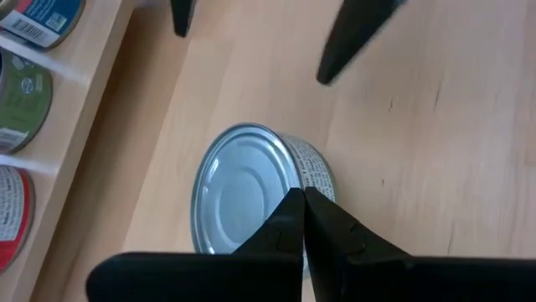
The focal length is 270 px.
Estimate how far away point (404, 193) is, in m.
0.154
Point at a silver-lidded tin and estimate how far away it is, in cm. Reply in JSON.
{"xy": [261, 162], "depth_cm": 12.4}
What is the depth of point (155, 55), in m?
0.255
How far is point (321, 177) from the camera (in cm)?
12.8
